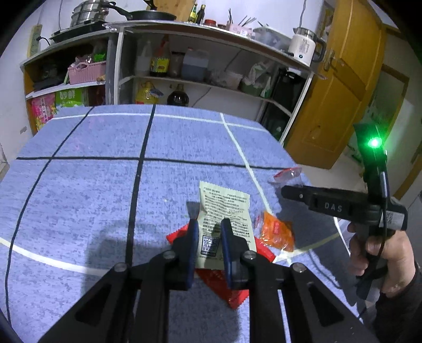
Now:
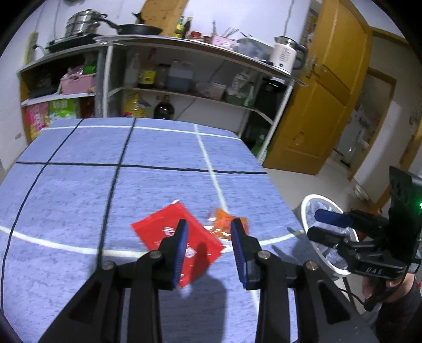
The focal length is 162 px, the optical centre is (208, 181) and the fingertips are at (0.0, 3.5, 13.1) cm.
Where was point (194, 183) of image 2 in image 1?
[233, 181]
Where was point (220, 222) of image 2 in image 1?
[269, 228]
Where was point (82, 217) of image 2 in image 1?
[99, 227]
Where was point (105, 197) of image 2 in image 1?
[127, 200]
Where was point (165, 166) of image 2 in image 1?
[197, 160]
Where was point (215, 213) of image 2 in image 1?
[262, 217]
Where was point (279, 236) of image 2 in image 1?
[320, 240]
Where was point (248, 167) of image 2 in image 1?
[283, 162]
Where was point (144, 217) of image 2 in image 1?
[181, 225]
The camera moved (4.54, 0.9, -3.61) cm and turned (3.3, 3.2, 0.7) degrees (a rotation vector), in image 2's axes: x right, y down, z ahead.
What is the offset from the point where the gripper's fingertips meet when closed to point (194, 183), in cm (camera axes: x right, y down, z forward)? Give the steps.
In image 1: (233, 181)
Lens distortion: small
Without the rotation = (233, 181) rotated by (-3.3, -3.2, -0.7) degrees = (224, 190)
Disparity in x = 224 - 194 = 30 px
Pixels from centre = 224 - 208 = 16 px
Depth = (focal length × move right - pixels from centre × move ahead) / disparity = (162 × 4.54 - 16 × (-3.61)) / 30 = (735.48 - (-57.76)) / 30 = 793.24 / 30 = 26.4 cm
Right of the camera = (x - centre x) × depth / focal length = (194 - 208) × 26.4 / 162 = -2.3 cm
Down from the camera = (y - centre y) × depth / focal length = (183 - 181) × 26.4 / 162 = 0.3 cm
Offset = (right, down, depth) - fingertips = (-2.3, 0.3, 26.4) - (0.0, 3.5, 13.1) = (-2.3, -3.2, 13.3) cm
Would closing now pinch that exact spot? no
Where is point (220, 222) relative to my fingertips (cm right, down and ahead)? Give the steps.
In image 1: (269, 228)
Lens distortion: too large to triangulate
Estimated depth ≈ 20.8 cm
Right of the camera ≈ 1.5 cm
Down from the camera ≈ 5.5 cm
Offset = (right, down, depth) - fingertips = (1.5, 5.5, 20.8) - (0.0, 3.5, 13.1) = (1.5, 2.0, 7.7) cm
Would closing now pinch that exact spot? no
